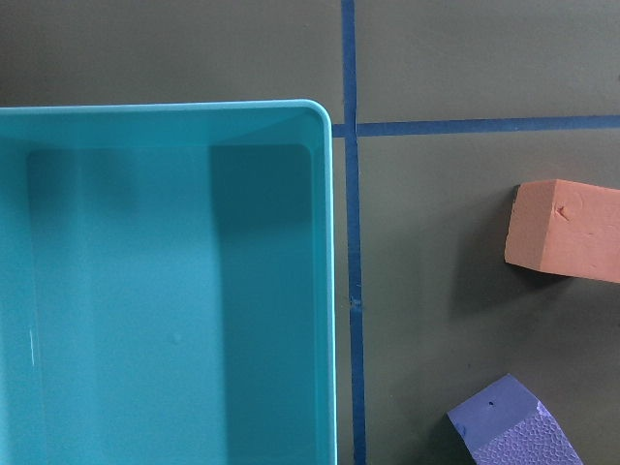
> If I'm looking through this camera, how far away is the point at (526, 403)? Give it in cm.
Its depth is about 31.6 cm.
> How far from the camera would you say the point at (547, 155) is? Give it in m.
The camera is 0.346 m from the point at (547, 155).
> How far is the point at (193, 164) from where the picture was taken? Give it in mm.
It's about 346 mm away.
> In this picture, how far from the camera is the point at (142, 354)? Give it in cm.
It's about 35.7 cm away.
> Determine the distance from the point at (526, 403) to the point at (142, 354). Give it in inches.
Estimated: 11.4 in.
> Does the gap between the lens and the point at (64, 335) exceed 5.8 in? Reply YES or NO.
YES
